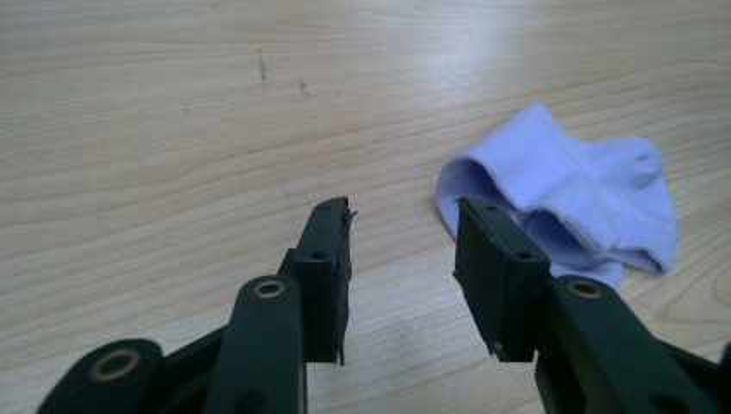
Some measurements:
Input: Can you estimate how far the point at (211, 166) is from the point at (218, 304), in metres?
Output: Approximately 0.069m.
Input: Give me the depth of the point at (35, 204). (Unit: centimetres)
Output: Its depth is about 16.3cm.
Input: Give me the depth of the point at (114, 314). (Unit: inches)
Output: Estimated at 5.5in.
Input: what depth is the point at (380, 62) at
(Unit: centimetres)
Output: Its depth is about 22.8cm.
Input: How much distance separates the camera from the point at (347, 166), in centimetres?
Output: 18.4cm.
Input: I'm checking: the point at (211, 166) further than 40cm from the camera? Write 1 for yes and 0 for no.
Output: 0
